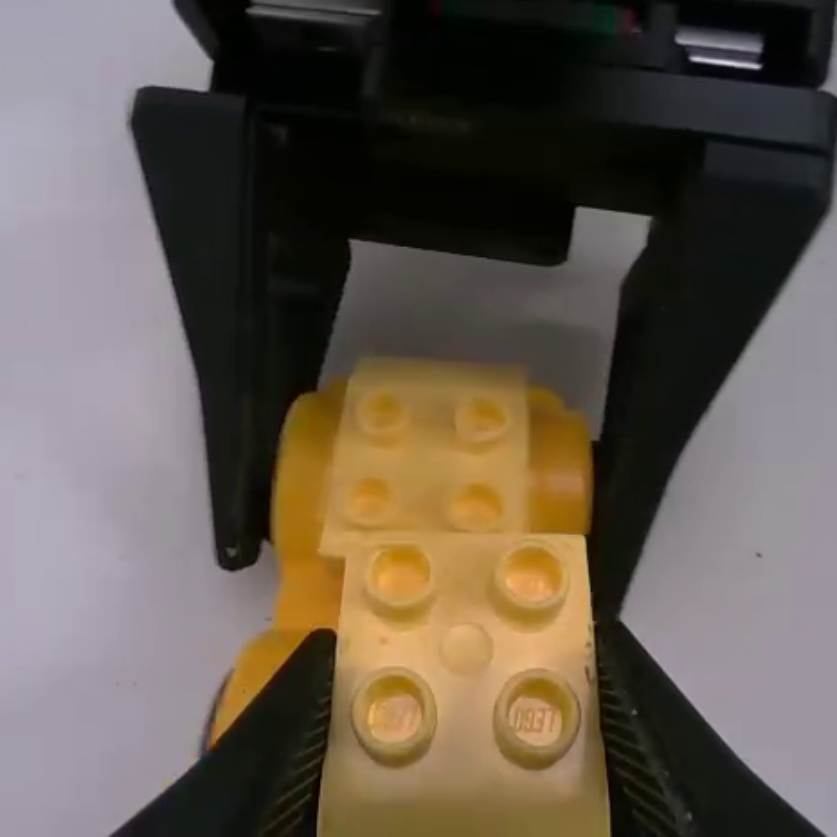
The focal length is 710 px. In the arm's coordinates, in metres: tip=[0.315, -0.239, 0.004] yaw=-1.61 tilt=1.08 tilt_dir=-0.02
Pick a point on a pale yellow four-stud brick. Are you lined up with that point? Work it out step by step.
Pale yellow four-stud brick: pixel (465, 661)
Spot straight below the gripper: (465, 666)
Gap right in the image: about 0.000 m
Gap up in the image: about -0.002 m
Image right, in the arm's axes = (cos(yaw), sin(yaw)) = (cos(-1.61), sin(-1.61)) = (-0.039, -0.999)
Image up, in the arm's axes = (-sin(yaw), cos(yaw)) = (0.999, -0.039)
Move = gap right * image right + gap up * image up = 0.000 * (-0.039, -0.999) + (-0.002) * (0.999, -0.039) = (-0.002, 0.000) m
Target = tip + move = (0.315, -0.239) + (-0.002, 0.000) = (0.313, -0.239) m
Distance to move = sqrt((-0.002)^2 + 0.000^2) = 0.002 m
Lined up (within 0.02 m)? 0.002 < 0.02, so yes
